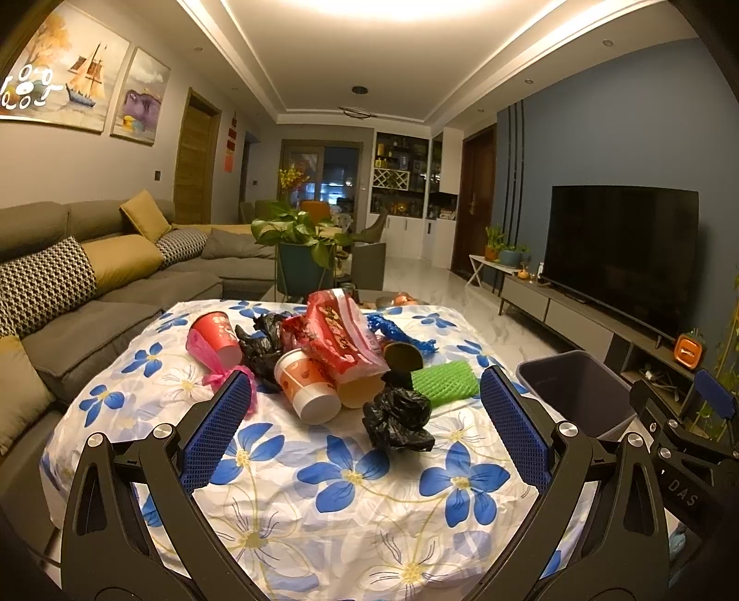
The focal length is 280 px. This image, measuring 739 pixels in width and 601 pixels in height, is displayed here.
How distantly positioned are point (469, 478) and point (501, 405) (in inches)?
9.11

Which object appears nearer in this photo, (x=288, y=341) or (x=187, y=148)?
(x=288, y=341)

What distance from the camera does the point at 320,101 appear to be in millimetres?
3817

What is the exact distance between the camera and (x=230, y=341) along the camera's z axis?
1.205ft

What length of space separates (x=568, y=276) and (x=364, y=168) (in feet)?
13.548

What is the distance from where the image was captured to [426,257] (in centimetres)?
497.8

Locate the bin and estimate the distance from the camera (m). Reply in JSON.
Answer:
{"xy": [572, 389], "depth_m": 0.503}

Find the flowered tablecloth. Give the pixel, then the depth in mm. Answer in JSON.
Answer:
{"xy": [324, 486], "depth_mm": 227}

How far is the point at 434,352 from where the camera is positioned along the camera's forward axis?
1.540 ft

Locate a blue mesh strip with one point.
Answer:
(397,330)

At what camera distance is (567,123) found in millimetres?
1722

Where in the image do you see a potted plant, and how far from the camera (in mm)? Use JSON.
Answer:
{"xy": [295, 249], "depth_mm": 746}

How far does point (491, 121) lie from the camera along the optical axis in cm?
316.3

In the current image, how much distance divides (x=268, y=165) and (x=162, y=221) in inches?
145.37

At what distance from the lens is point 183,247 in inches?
69.81

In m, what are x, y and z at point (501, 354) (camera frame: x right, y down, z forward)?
(0.904, 0.402, 1.717)

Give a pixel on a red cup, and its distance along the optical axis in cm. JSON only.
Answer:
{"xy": [217, 334], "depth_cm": 36.6}

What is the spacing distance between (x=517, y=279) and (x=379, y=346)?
90.27 inches

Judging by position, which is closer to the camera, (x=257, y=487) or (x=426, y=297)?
(x=257, y=487)

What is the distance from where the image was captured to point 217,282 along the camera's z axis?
60.11 inches

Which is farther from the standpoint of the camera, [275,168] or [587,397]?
[275,168]

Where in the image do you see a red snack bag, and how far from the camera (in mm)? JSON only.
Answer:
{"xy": [342, 337], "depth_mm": 353}

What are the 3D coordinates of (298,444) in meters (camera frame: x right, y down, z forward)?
(-0.077, 0.165, 0.275)
